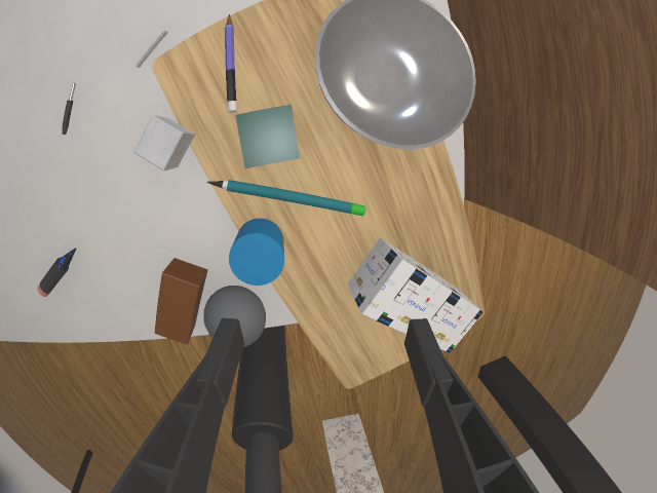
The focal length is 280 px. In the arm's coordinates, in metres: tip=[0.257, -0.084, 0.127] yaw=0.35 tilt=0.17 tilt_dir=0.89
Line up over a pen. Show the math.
Pen: pixel (290, 196)
Going straight down, the gripper lands at: (302, 239)
Offset right in the image ~ -0.010 m
Offset up in the image ~ 0.042 m
Image right, in the arm's axes = (cos(yaw), sin(yaw)) = (cos(0.35), sin(0.35)) = (0.939, 0.343)
Image up, in the arm's axes = (-sin(yaw), cos(yaw)) = (-0.343, 0.939)
Move = offset right * image right + offset up * image up = -0.010 * (0.939, 0.343) + 0.042 * (-0.343, 0.939) = (-0.024, 0.036) m
New position = tip + move = (0.257, -0.084) + (-0.024, 0.036) = (0.233, -0.048) m
Length of the move = sqrt((-0.024)**2 + 0.036**2) = 0.043 m
Lined up before the move (within 0.02 m)? 0.043 >= 0.02, so no
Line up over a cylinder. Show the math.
Cylinder: pixel (258, 253)
Going straight down, the gripper lands at: (302, 239)
Offset right in the image ~ -0.037 m
Offset up in the image ~ 0.006 m, ignoring height (the point only appears below the landing spot because of the viewpoint)
Image right, in the arm's axes = (cos(yaw), sin(yaw)) = (cos(0.35), sin(0.35)) = (0.939, 0.343)
Image up, in the arm's axes = (-sin(yaw), cos(yaw)) = (-0.343, 0.939)
Move = offset right * image right + offset up * image up = -0.037 * (0.939, 0.343) + 0.006 * (-0.343, 0.939) = (-0.037, -0.007) m
New position = tip + move = (0.257, -0.084) + (-0.037, -0.007) = (0.220, -0.091) m
Length of the move = sqrt((-0.037)**2 + (-0.007)**2) = 0.038 m
Lined up before the move (within 0.02 m)? 0.038 >= 0.02, so no
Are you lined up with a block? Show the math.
Block: pixel (164, 143)
Going straight down, the gripper lands at: (302, 239)
Offset right in the image ~ -0.107 m
Offset up in the image ~ 0.095 m
Image right, in the arm's axes = (cos(yaw), sin(yaw)) = (cos(0.35), sin(0.35)) = (0.939, 0.343)
Image up, in the arm's axes = (-sin(yaw), cos(yaw)) = (-0.343, 0.939)
Move = offset right * image right + offset up * image up = -0.107 * (0.939, 0.343) + 0.095 * (-0.343, 0.939) = (-0.133, 0.053) m
New position = tip + move = (0.257, -0.084) + (-0.133, 0.053) = (0.124, -0.031) m
Length of the move = sqrt((-0.133)**2 + 0.053**2) = 0.143 m
Lined up (within 0.02 m)? 0.143 >= 0.02, so no
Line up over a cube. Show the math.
Cube: pixel (267, 136)
Going straight down, the gripper lands at: (302, 239)
Offset right in the image ~ -0.026 m
Offset up in the image ~ 0.094 m
Image right, in the arm's axes = (cos(yaw), sin(yaw)) = (cos(0.35), sin(0.35)) = (0.939, 0.343)
Image up, in the arm's axes = (-sin(yaw), cos(yaw)) = (-0.343, 0.939)
Move = offset right * image right + offset up * image up = -0.026 * (0.939, 0.343) + 0.094 * (-0.343, 0.939) = (-0.057, 0.079) m
New position = tip + move = (0.257, -0.084) + (-0.057, 0.079) = (0.200, -0.005) m
Length of the move = sqrt((-0.057)**2 + 0.079**2) = 0.097 m
Lined up before the move (within 0.02 m)? 0.097 >= 0.02, so no
